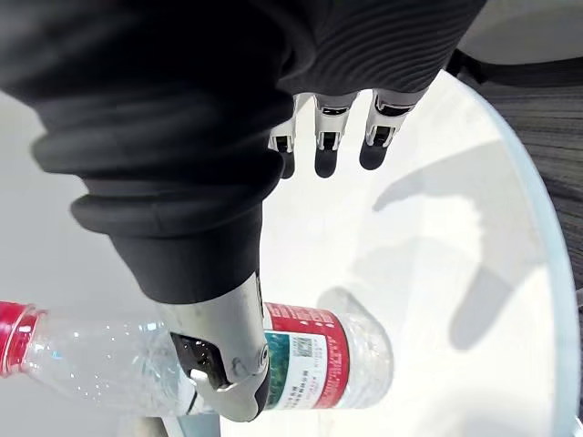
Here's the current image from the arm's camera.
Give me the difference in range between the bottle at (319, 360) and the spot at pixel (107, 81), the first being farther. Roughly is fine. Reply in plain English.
It's 121 mm farther away.

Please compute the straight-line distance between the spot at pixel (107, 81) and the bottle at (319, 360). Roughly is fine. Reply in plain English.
Somewhere around 161 mm.

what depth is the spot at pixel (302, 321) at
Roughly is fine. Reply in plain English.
Depth: 170 mm.

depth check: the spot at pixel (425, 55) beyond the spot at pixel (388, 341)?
no

